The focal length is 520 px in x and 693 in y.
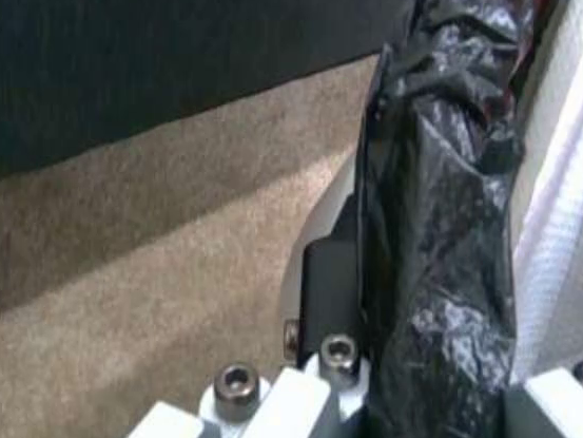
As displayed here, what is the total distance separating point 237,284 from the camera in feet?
1.714

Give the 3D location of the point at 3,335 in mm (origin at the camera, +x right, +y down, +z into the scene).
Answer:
(-229, 70, 421)

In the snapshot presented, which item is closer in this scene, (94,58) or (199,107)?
(94,58)

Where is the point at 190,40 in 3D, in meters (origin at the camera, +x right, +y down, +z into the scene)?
(-0.054, -0.072, 0.279)

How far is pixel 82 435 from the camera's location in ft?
1.378

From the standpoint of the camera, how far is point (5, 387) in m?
0.409

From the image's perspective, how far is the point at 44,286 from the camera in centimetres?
44.7

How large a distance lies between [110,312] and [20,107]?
0.244 meters

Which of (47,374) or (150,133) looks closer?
(47,374)

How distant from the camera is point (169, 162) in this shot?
0.535 m

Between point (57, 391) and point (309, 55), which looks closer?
point (309, 55)

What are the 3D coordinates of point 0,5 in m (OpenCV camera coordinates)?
(-0.112, -0.062, 0.205)

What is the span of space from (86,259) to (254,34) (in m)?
0.252

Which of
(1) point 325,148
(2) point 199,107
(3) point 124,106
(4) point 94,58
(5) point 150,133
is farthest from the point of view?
(1) point 325,148

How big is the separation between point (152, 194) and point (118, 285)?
7.9 centimetres

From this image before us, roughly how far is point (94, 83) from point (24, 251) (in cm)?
24.0

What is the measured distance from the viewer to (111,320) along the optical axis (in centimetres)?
45.9

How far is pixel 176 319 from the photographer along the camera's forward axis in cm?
48.3

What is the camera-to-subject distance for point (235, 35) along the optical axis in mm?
298

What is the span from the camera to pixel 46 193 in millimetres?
473

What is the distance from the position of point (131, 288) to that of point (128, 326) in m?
0.027

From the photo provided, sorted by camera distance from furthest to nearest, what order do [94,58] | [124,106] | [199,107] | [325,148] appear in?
[325,148], [199,107], [124,106], [94,58]

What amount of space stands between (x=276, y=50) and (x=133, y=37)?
0.102 m
